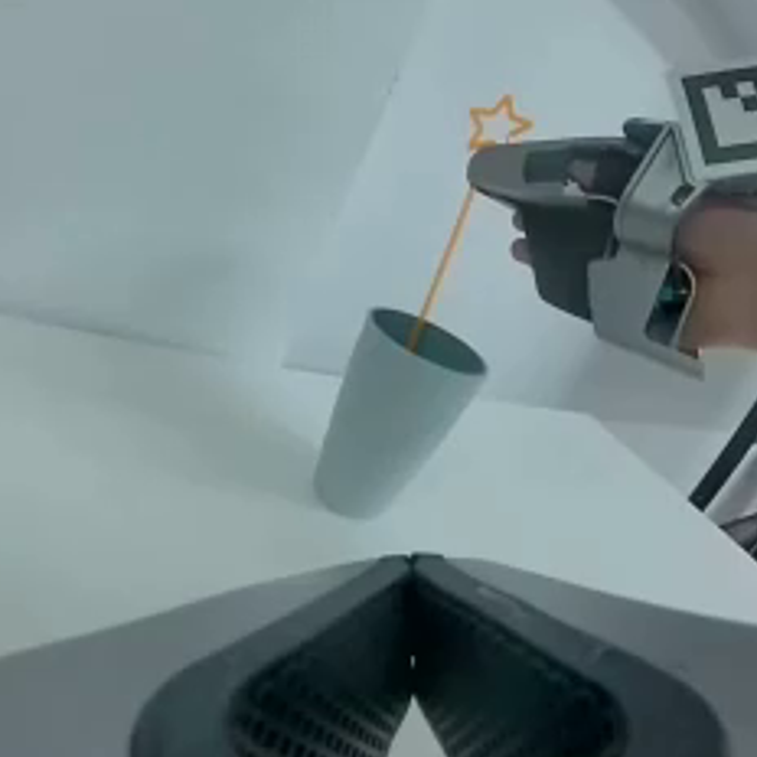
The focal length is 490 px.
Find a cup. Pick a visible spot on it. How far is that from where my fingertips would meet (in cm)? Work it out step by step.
Where the fingertips would meet: at (429, 554), depth ≈ 11.0 cm
Cup: at (402, 402), depth ≈ 26.6 cm
Ahead = object depth − fingertip depth = 26.6 − 11.0 = 15.6 cm
Right of the fingertips ≈ -0.4 cm
Down from the fingertips ≈ -1.2 cm
Straight-line distance = √(ahead² + right² + down²) = √(15.6² + (-0.4)² + (-1.2)²) = 15.7 cm
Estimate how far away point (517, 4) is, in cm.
55.0
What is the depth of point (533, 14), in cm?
56.4
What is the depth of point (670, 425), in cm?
130.8
